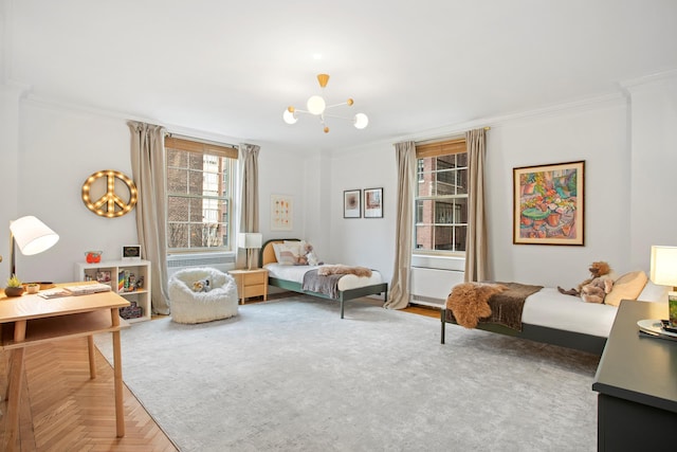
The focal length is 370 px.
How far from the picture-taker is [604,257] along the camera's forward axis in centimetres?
406

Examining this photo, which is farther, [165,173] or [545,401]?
[165,173]

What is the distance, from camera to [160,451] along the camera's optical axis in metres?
1.97

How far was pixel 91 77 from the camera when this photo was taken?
3637 mm

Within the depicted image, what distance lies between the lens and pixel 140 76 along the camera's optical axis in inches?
141

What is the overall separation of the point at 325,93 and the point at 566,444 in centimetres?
357

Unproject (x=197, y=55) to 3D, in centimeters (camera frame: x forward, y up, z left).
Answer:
(314, 145, 120)

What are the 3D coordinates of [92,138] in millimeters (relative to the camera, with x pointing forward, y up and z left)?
(4625, 1103, 3089)

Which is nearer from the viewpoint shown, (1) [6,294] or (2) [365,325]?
(1) [6,294]

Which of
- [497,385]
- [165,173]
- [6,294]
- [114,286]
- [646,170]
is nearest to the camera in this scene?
[6,294]

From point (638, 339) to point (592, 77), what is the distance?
309cm

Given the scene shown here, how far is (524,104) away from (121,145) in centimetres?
508

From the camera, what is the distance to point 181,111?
4.68 m

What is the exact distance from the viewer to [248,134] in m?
5.87

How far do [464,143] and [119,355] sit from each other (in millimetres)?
4739

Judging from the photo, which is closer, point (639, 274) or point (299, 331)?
point (639, 274)

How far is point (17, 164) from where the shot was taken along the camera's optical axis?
12.9 ft

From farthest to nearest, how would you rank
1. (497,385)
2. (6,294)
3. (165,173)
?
1. (165,173)
2. (497,385)
3. (6,294)

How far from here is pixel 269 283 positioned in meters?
6.09

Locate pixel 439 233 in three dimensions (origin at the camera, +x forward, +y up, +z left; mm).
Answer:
(5582, -112, -1532)

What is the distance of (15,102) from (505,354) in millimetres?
5600

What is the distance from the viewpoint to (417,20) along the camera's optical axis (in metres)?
2.58

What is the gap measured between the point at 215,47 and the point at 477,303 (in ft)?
10.7
